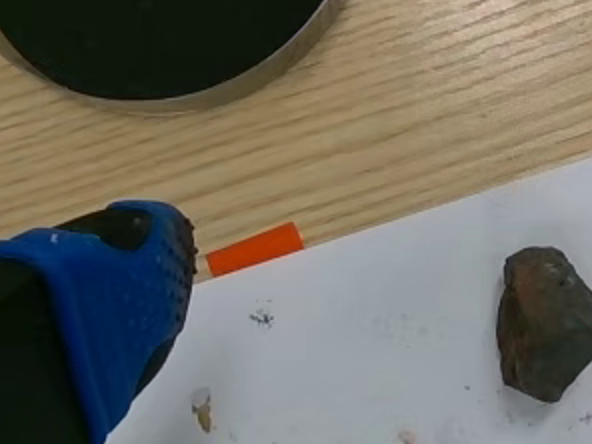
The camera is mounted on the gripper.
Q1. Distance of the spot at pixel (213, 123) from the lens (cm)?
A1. 17.0 centimetres.

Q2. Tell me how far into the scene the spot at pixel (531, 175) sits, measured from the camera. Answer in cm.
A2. Somewhere near 15.8 centimetres.

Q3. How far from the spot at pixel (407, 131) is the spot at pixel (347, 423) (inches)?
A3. 2.4 inches

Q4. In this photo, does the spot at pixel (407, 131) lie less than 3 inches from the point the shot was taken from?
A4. no

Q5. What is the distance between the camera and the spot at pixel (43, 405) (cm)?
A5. It's roughly 8.9 centimetres from the lens.

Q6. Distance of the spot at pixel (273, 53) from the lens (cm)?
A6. Close to 15.9 centimetres.

